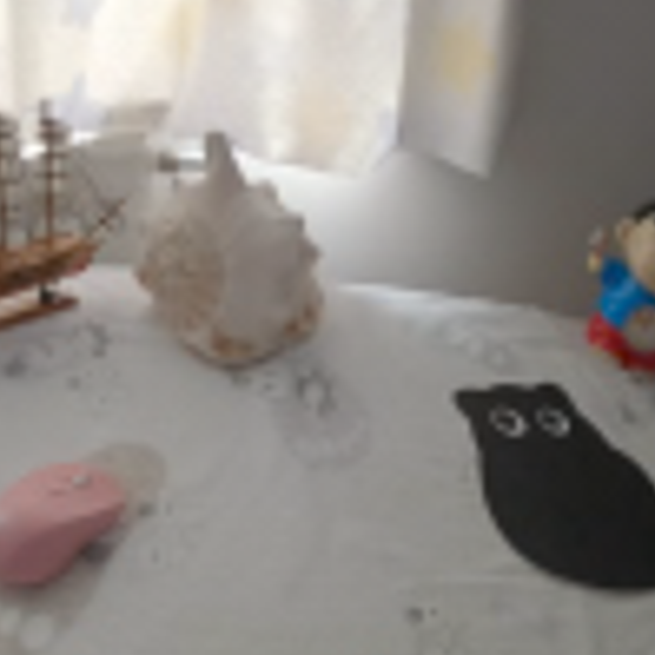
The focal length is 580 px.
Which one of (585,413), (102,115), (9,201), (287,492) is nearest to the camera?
(287,492)

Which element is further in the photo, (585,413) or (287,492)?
(585,413)

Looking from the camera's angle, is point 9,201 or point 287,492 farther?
point 9,201

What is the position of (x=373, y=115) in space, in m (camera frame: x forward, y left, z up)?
(0.694, -0.065, 0.269)

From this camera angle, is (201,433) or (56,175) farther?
(56,175)

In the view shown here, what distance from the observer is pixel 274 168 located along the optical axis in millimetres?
841

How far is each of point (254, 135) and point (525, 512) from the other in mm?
563

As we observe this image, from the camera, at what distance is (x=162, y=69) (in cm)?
73.6

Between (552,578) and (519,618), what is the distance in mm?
51

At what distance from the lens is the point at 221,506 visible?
0.357 meters

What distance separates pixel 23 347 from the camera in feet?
1.539

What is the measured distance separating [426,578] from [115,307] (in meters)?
0.396

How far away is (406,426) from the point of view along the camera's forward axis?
47.8cm

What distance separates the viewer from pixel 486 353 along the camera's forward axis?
628 mm

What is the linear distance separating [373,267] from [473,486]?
22.09 inches

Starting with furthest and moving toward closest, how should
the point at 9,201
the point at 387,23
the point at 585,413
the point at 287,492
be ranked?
1. the point at 387,23
2. the point at 585,413
3. the point at 9,201
4. the point at 287,492

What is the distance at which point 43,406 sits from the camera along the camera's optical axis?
405mm

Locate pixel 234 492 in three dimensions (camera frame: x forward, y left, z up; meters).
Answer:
(0.371, 0.061, -0.109)

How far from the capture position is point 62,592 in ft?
0.892

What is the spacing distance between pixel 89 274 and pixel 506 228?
653 mm

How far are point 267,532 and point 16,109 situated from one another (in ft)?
2.062

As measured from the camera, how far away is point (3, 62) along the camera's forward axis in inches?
24.42

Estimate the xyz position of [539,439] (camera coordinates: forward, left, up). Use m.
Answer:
(0.505, -0.198, -0.093)
